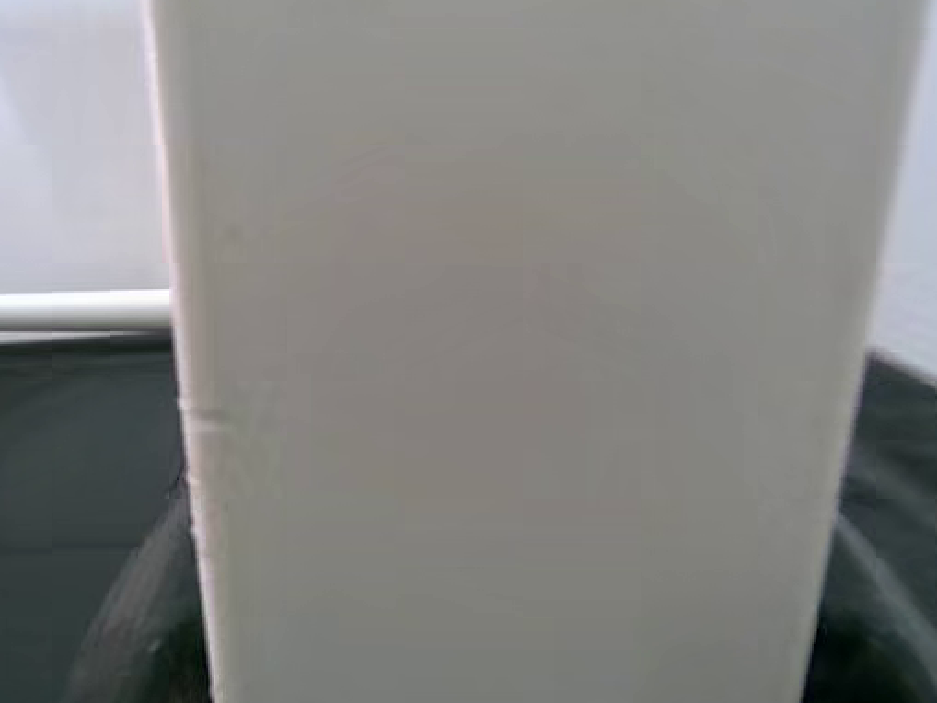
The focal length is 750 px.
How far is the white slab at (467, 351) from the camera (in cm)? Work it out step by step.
Physical span ≈ 5.1 cm
Opposite edges: (177, 351), (866, 351)
Apparent span = 866 − 177 = 689 px
Depth = focal length × physical span / apparent span = 750 × 5.1 / 689 = 5.6 cm
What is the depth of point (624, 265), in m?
0.05
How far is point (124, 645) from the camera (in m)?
0.06
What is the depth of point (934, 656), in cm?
5.8
